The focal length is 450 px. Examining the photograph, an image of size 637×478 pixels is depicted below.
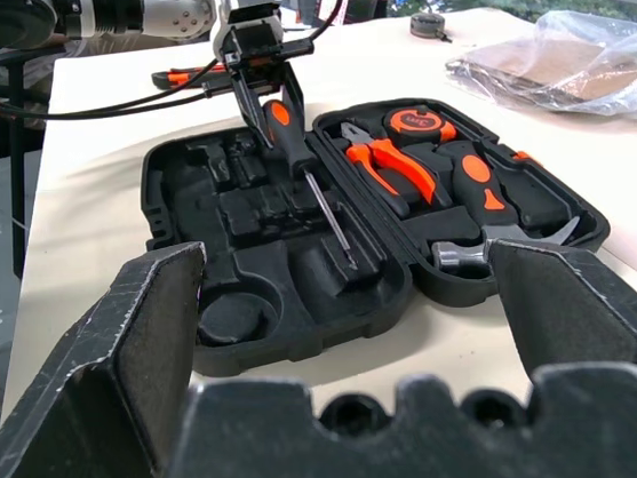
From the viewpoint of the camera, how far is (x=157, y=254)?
8.5cm

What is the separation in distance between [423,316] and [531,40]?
506mm

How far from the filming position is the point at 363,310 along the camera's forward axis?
10.34 inches

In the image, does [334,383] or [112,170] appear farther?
[112,170]

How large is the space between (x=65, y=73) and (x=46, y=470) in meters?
0.70

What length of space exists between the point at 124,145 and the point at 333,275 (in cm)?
27.9

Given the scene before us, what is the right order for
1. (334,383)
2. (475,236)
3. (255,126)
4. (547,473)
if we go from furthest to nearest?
(255,126) > (475,236) > (334,383) > (547,473)

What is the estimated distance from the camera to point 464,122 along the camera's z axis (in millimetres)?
407

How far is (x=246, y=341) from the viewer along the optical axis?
236mm

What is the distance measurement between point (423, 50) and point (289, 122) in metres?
0.42

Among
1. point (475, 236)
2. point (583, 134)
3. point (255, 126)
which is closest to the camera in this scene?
point (475, 236)

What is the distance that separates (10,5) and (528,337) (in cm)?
37.5

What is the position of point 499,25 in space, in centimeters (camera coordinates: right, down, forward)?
(31.5, -37.2, 78.4)

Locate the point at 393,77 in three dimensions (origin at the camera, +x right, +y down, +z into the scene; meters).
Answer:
(0.099, -0.212, 0.590)

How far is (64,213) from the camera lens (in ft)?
1.15

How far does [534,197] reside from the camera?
0.32m

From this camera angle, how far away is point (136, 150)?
42.9 cm

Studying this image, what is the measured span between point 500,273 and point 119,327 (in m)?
0.08

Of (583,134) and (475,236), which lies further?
(583,134)

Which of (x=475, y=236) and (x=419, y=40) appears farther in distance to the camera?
(x=419, y=40)

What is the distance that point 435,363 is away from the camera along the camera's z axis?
0.785ft

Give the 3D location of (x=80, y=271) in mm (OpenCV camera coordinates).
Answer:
(-160, 22, 301)

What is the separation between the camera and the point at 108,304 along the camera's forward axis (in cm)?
6.5
